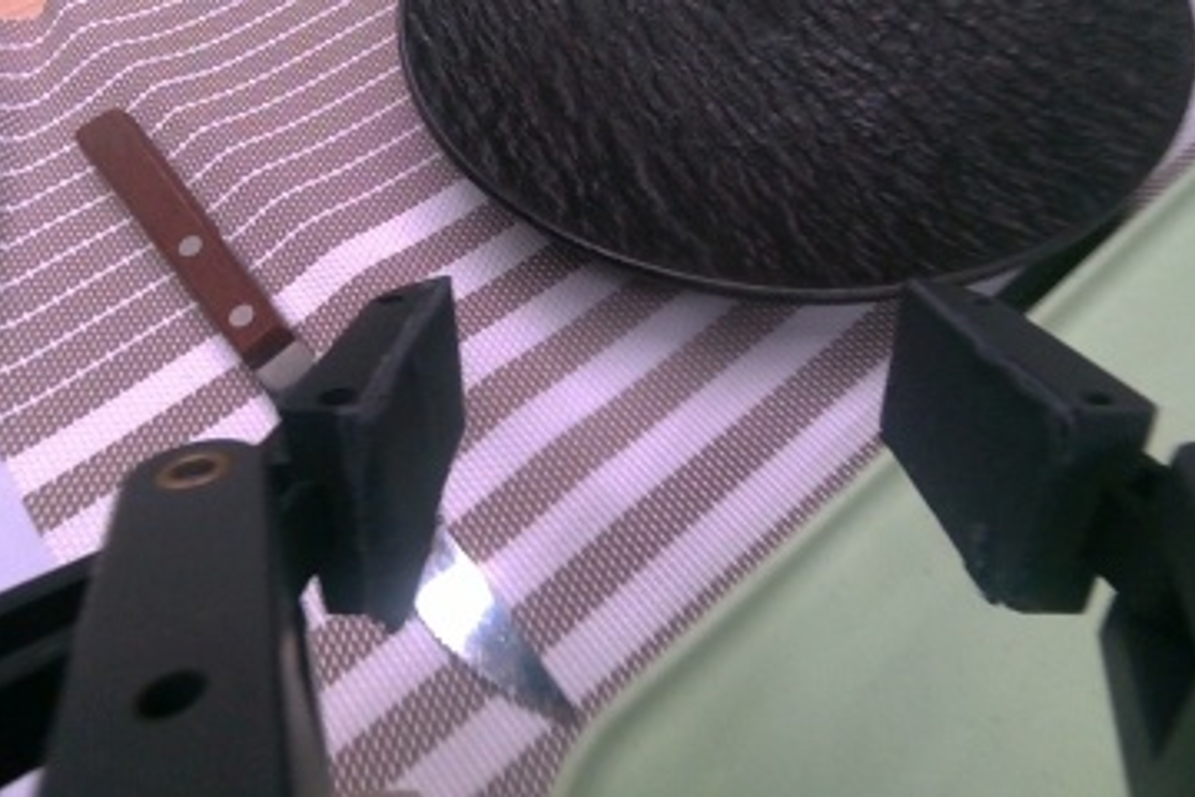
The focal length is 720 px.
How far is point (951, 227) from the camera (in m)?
0.165
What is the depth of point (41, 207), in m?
0.198
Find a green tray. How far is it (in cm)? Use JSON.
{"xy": [851, 685], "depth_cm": 13.6}
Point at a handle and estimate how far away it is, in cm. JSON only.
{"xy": [114, 141], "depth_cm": 19.9}
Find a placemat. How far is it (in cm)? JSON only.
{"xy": [675, 406], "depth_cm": 16.6}
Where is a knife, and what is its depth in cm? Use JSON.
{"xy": [463, 609], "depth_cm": 14.7}
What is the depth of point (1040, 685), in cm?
13.5
